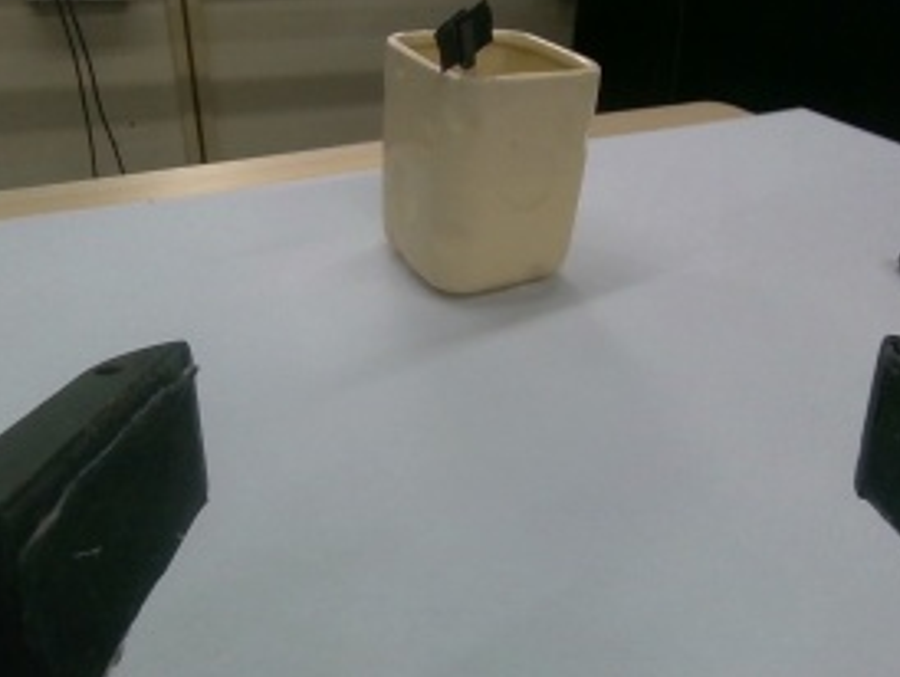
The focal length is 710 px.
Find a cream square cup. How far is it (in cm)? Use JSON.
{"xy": [487, 126], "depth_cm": 29.7}
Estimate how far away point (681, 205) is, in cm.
46.7
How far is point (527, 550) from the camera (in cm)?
22.6
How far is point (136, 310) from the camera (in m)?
0.320
